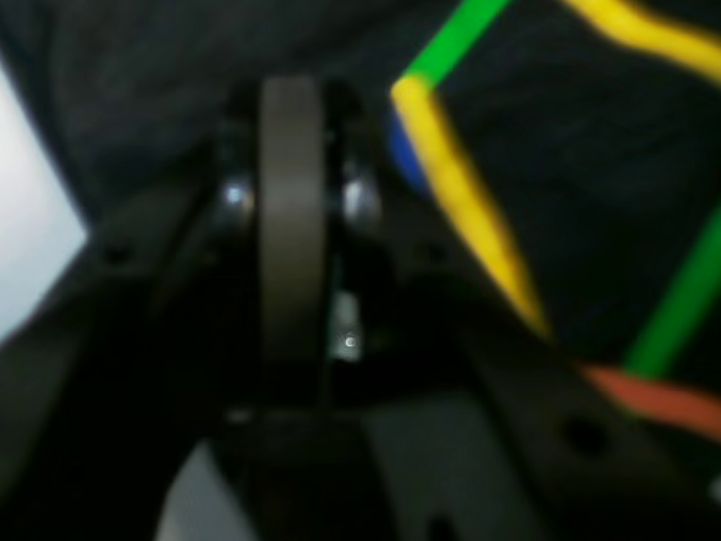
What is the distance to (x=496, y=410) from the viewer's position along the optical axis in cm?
7.0

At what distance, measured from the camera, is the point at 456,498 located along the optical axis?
8.0cm

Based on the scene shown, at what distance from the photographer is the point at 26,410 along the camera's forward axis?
0.07 metres

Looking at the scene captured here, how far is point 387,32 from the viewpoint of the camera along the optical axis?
15.9 centimetres

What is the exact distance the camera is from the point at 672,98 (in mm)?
164

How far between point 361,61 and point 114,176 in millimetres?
55

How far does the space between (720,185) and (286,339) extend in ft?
0.36

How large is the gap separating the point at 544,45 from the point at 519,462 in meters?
0.12

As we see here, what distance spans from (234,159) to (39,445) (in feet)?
0.15

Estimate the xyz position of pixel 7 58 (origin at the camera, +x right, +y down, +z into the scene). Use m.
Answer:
(-0.068, -0.041, 0.143)

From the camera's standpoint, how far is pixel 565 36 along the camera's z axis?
161 millimetres

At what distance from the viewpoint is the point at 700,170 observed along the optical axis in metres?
0.17

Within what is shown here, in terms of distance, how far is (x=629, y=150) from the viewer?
0.542 ft

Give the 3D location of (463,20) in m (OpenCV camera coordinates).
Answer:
(0.021, -0.052, 0.160)

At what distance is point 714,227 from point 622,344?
0.03 m

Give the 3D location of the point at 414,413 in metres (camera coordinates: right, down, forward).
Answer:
(0.005, 0.015, 0.088)

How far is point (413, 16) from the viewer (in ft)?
0.52
